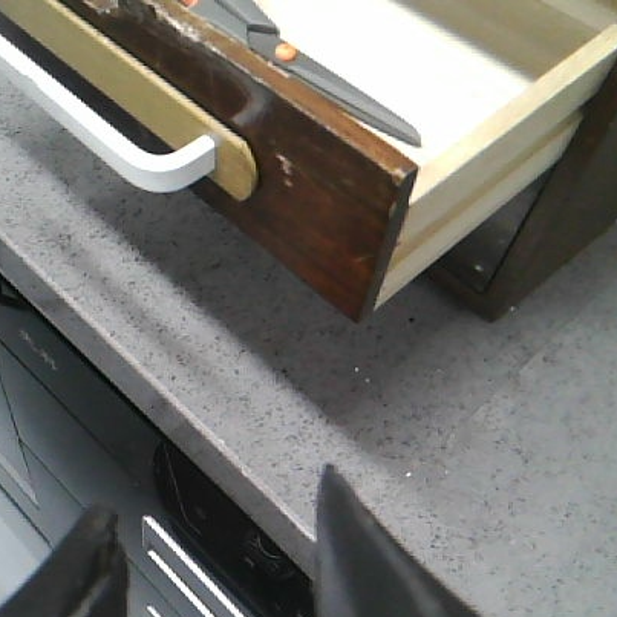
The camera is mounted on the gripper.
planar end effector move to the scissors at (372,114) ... right 7.0 cm; up 5.0 cm
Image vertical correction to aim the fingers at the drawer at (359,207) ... up
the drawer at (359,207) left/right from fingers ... right 4.4 cm
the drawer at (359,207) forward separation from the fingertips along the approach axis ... 14.9 cm
